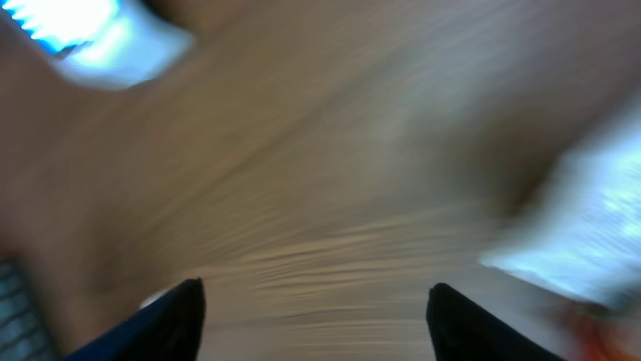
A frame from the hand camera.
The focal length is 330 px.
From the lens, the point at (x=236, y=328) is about 14.8in away.
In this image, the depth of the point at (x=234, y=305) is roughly 14.5in.
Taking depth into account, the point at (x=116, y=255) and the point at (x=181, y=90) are 10.7in apart.
